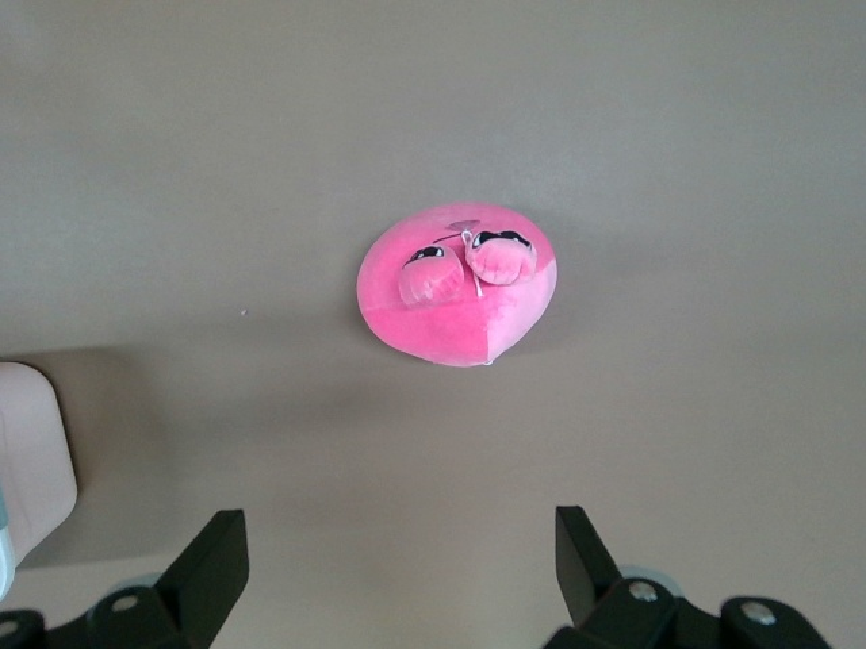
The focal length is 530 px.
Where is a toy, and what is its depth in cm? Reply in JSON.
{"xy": [458, 287], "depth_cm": 38.8}
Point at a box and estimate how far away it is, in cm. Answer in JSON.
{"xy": [30, 460], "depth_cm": 52.5}
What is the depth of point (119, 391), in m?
0.592
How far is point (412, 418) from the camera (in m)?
0.599
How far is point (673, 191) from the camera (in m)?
0.558
